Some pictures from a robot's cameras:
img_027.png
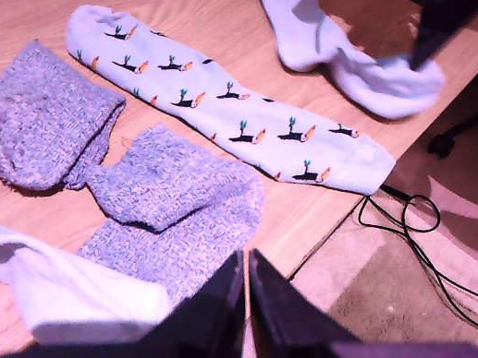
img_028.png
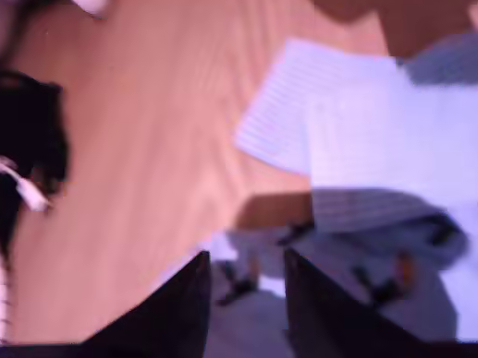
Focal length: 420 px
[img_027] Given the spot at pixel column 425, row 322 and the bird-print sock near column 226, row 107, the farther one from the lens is the spot at pixel column 425, row 322.
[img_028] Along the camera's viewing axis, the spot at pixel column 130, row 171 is 26.1cm out.
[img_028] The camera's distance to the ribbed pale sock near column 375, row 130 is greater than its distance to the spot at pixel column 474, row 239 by 3.3cm.
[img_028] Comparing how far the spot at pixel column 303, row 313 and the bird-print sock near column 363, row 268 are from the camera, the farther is the bird-print sock near column 363, row 268.
